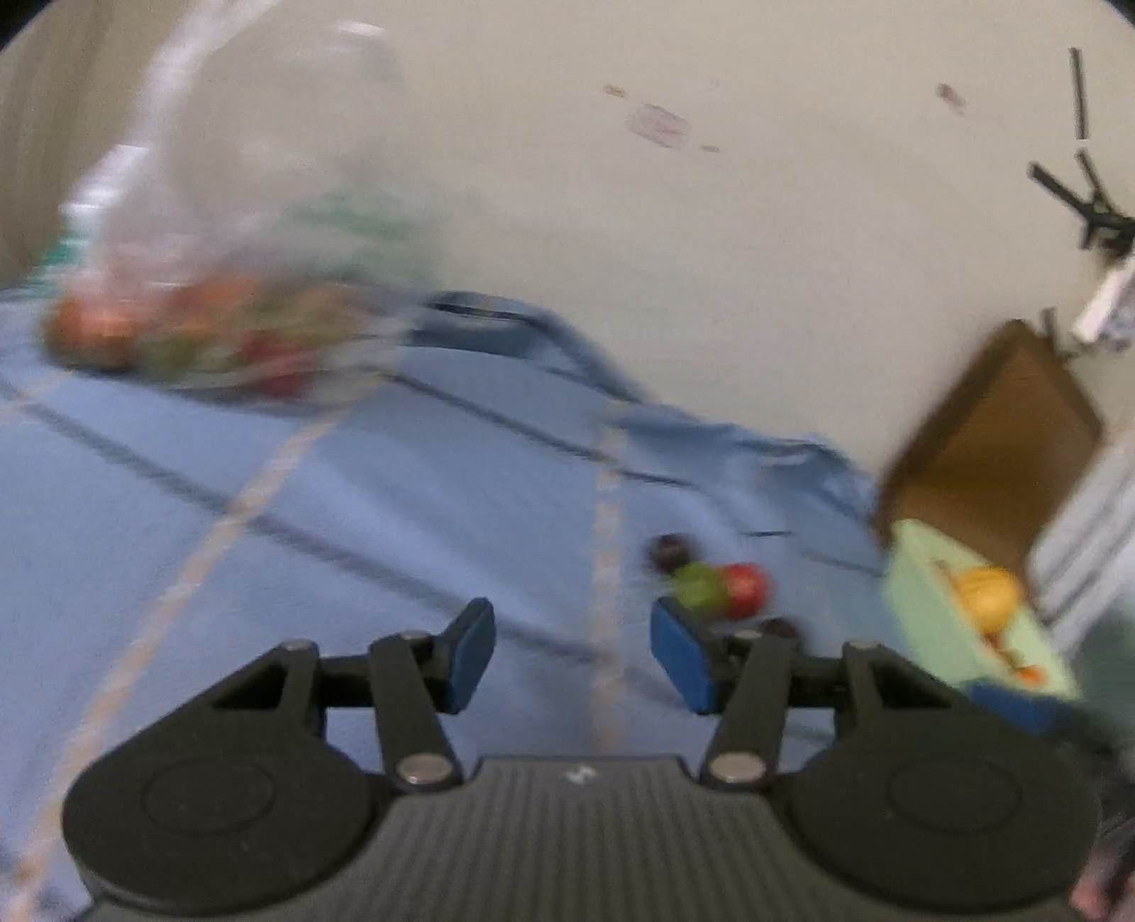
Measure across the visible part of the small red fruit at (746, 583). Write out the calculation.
True size ≈ 2.6 cm
Endpoints: (744, 563), (751, 616)
Size in pixels = √((751 - 744)² + (616 - 563)²) = 53 px
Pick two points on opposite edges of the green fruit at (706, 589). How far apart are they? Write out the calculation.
True size ≈ 2.4 cm
Endpoints: (672, 589), (726, 589)
Size in pixels = 726 - 672 = 54 px
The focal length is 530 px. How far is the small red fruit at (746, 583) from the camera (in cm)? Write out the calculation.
Distance from the camera = focal length × true size / size in pixels = 530 × 2.6 / 53 = 26.0 cm
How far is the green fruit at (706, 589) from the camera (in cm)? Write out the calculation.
Distance from the camera = focal length × true size / size in pixels = 530 × 2.4 / 54 = 23.6 cm
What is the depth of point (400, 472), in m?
0.231
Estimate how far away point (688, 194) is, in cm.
32.0
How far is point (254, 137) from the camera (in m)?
0.165
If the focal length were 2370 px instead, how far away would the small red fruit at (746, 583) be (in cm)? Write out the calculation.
Distance from the camera = focal length × true size / size in pixels = 2370 × 2.6 / 53 = 116.3 cm
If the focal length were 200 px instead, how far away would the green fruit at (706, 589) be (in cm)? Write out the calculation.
Distance from the camera = focal length × true size / size in pixels = 200 × 2.4 / 54 = 8.9 cm
